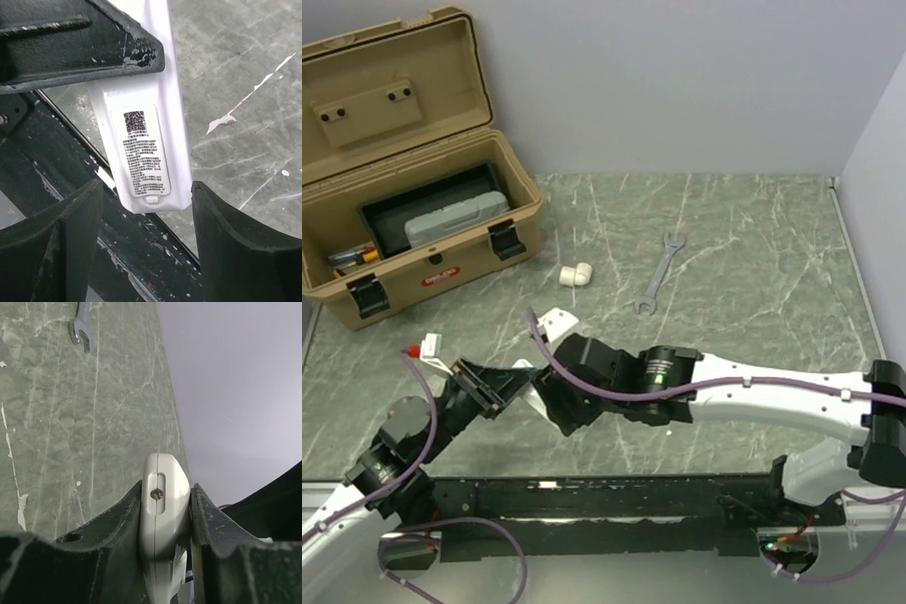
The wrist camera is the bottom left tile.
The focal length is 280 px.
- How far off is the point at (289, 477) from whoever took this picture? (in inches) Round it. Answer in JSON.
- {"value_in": 7}
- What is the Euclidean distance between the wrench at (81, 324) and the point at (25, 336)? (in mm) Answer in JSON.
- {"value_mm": 114}
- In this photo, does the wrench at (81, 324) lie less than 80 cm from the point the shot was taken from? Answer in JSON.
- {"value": true}
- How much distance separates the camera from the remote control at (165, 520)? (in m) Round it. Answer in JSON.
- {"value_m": 0.11}
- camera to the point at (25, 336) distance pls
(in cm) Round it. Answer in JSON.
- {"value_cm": 30}
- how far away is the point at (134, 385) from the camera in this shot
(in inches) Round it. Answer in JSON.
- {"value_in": 22}
